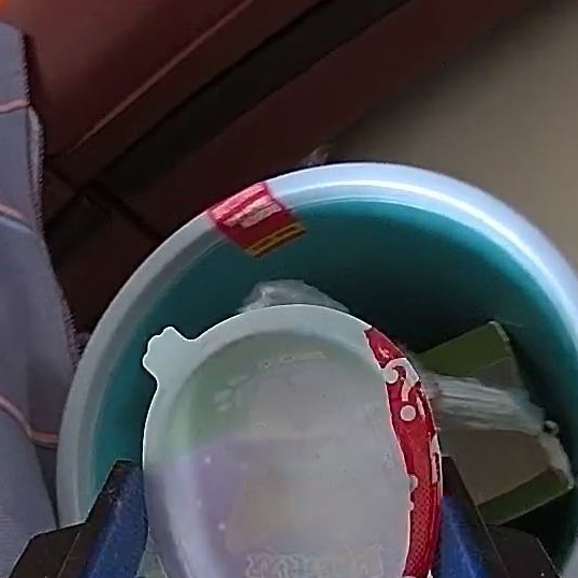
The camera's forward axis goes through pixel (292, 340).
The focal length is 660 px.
What is the 3D position of the red label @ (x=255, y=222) relative to the camera, given as x, y, z in mm with axes x right, y down, z forward?
(-12, -40, 296)
